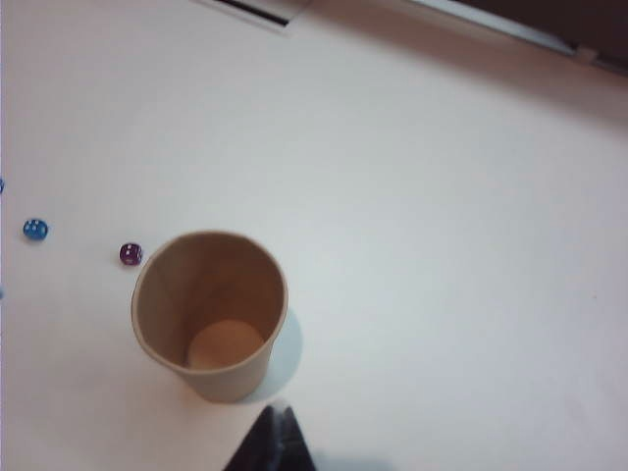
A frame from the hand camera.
**Question:** How big is the gap between the gripper tips and the purple dice at x=130, y=250?
A. 25.7 cm
B. 38.4 cm
**Answer:** A. 25.7 cm

**Question:** How big is the gap between the gripper tips and the die at x=35, y=228?
A. 10.4 cm
B. 14.8 cm
C. 21.2 cm
D. 30.2 cm
**Answer:** D. 30.2 cm

**Question:** How big is the gap between the gripper tips and the paper cup at x=210, y=301?
A. 7.0 cm
B. 19.0 cm
C. 11.6 cm
D. 4.3 cm
**Answer:** B. 19.0 cm

